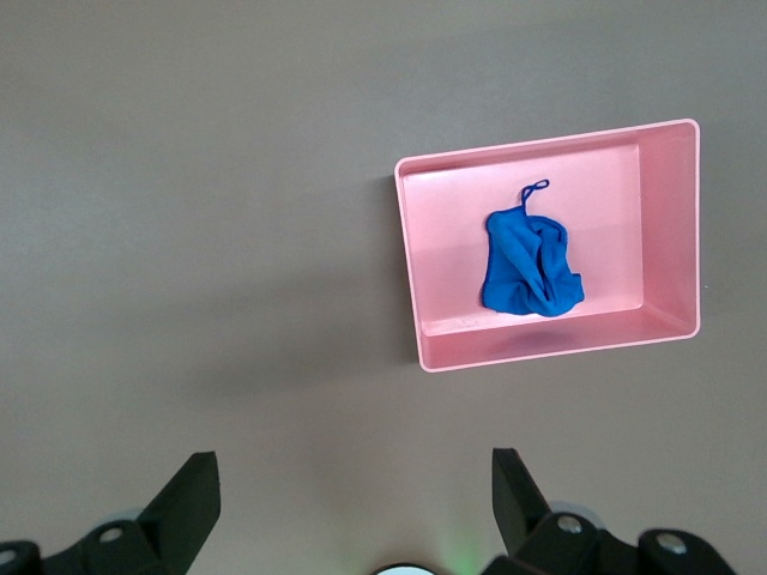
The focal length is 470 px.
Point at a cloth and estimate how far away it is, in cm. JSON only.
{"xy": [529, 280], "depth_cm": 53.5}
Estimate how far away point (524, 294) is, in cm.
57.0
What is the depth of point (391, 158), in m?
0.579
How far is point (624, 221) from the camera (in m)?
0.593
